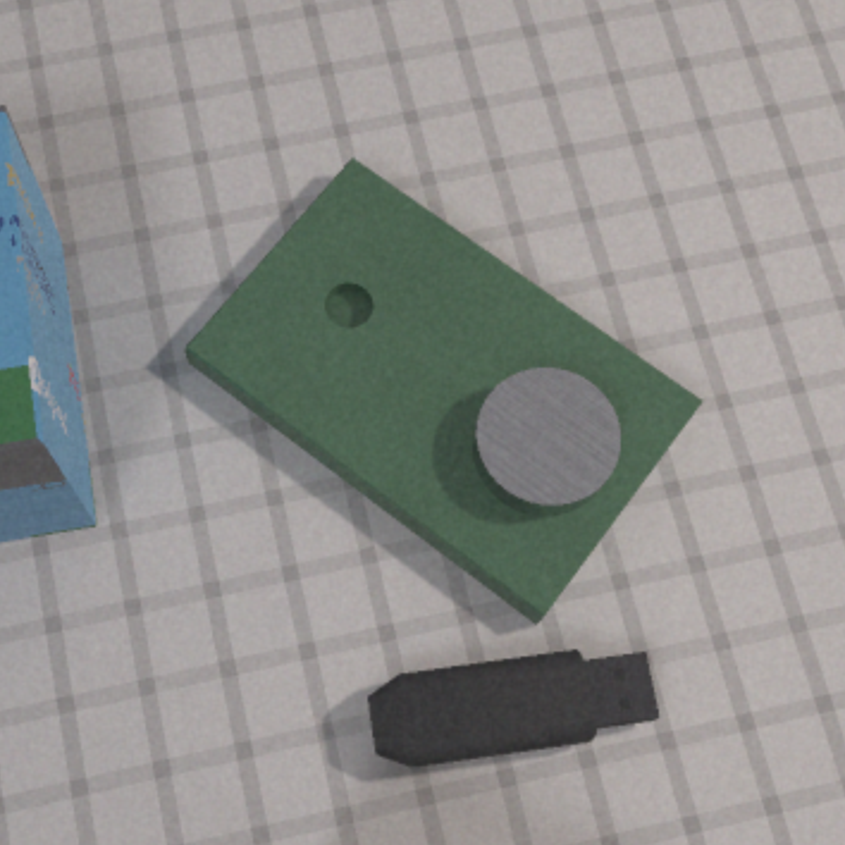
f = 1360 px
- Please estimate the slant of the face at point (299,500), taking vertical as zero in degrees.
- around 90 degrees
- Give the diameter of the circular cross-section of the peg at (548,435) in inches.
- around 1.0 inches
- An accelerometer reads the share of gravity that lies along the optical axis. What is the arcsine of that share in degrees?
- around 71 degrees
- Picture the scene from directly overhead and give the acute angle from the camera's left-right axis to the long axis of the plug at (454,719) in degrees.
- around 9 degrees
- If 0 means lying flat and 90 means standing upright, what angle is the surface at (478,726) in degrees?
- around 1 degree
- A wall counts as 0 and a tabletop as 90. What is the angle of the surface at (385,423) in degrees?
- around 90 degrees
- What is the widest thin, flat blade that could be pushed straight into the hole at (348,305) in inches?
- around 0.4 inches
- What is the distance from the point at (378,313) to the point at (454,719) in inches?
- around 3.1 inches
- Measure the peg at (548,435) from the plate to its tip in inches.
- around 0.3 inches
